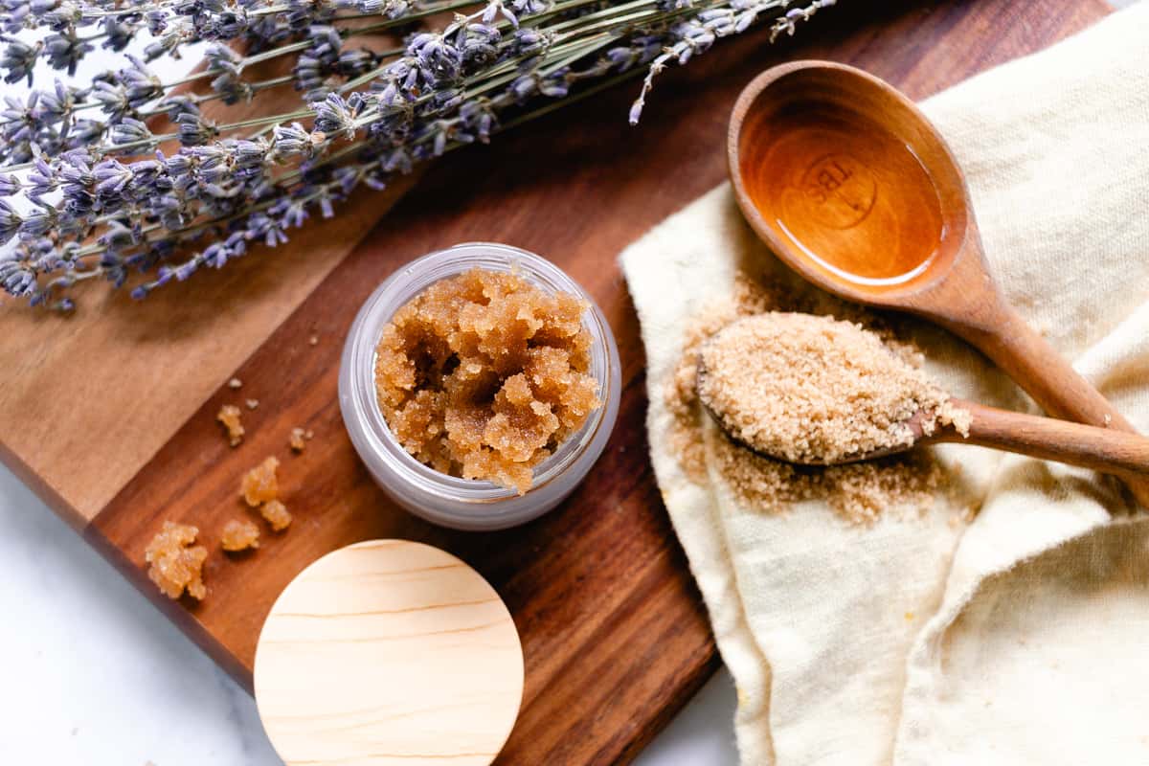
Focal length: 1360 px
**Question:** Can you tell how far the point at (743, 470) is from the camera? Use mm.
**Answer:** Maybe 333 mm.

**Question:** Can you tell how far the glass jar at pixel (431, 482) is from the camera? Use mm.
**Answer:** Maybe 305 mm.

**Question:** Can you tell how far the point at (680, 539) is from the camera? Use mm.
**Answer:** Maybe 340 mm.

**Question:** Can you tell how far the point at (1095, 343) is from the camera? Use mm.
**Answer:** Maybe 348 mm.

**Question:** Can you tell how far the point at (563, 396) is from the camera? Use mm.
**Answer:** Maybe 298 mm.

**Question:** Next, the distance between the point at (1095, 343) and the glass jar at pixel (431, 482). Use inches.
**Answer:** The distance is about 6.8 in.

